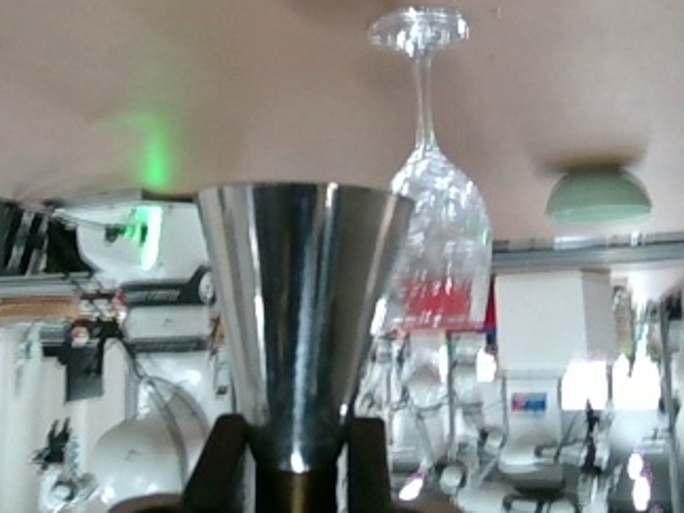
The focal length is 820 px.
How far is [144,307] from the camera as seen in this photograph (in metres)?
1.12

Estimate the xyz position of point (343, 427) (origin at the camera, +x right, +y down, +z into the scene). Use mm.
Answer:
(0, 29, 143)

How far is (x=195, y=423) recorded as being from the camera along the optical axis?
3.534 feet

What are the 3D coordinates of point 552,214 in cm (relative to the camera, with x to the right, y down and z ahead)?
(26.3, -5.4, 102.3)

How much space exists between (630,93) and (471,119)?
145 millimetres

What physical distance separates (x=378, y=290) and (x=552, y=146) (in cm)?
78.9

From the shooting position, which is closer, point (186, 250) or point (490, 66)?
point (490, 66)

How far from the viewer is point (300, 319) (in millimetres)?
134

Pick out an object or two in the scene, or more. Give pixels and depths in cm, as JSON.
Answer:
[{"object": "jigger", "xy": [296, 324], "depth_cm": 13.4}]

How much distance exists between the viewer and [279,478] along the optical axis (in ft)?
0.46

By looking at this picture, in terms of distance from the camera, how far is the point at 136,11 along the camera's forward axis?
0.50 meters

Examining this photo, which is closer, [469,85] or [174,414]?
[469,85]

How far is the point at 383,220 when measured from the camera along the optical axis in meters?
0.14

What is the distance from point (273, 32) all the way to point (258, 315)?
43.7 cm

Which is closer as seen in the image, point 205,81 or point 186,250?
point 205,81

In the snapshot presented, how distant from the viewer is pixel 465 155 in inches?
36.41

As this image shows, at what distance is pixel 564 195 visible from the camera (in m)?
1.00

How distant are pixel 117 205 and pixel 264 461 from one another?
1.02 meters
